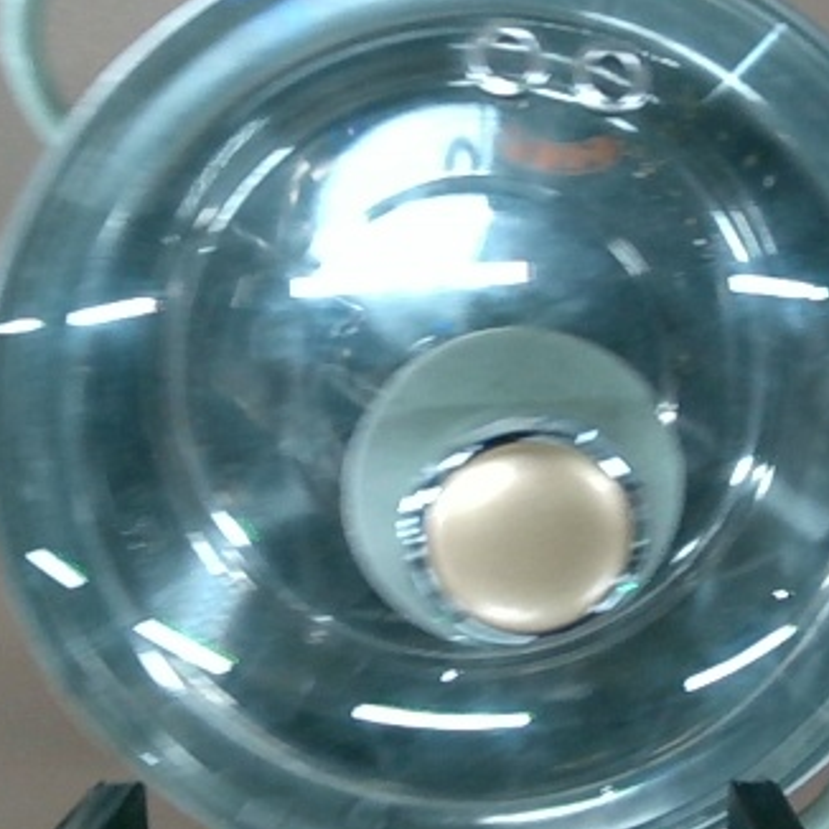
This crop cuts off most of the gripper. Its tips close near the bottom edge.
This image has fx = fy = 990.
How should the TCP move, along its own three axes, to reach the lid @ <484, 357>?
right by 0.7 cm, up by 7.4 cm and forward by 4.3 cm

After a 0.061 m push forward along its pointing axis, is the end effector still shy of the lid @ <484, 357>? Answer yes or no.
no

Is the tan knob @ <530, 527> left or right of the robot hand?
right

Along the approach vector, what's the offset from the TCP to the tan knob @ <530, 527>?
2.3 cm

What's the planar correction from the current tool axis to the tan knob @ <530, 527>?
right by 1.6 cm and up by 4.2 cm

